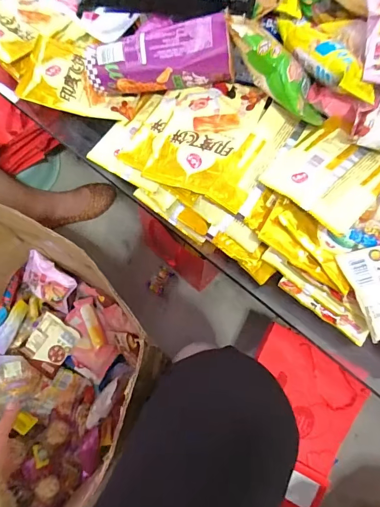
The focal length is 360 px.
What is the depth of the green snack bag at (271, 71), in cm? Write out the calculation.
Opposite edges: (229, 25), (324, 119)
True span ≈ 15.1 cm
Span in pixels = √((324 − 229)² + (119 − 25)²) = 134 px
Distance from the camera = focal length × true span / span in pixels = 360 × 15.1 / 134 = 40.6 cm
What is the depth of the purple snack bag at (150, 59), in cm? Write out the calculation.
Opposite edges: (84, 64), (230, 47)
True span ≈ 17.4 cm
Span in pixels = √((230 − 84)² + (64 − 47)²) = 147 px
Distance from the camera = focal length × true span / span in pixels = 360 × 17.4 / 147 = 42.6 cm
